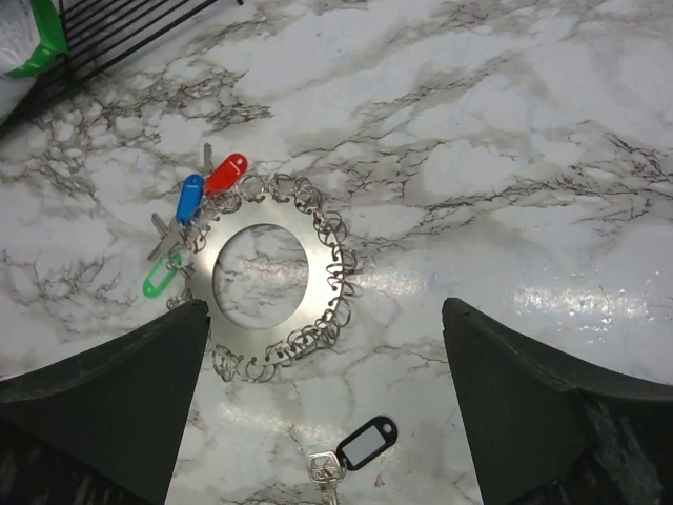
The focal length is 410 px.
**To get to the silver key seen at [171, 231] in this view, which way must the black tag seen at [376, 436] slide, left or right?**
Left

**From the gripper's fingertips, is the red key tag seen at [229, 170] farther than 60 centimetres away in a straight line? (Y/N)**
N

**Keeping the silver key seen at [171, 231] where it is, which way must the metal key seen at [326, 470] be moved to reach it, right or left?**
Left

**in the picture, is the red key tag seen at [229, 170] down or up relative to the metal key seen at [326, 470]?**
Up

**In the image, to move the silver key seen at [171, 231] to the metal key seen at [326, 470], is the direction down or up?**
Down

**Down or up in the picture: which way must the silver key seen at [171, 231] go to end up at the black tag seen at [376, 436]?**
Down

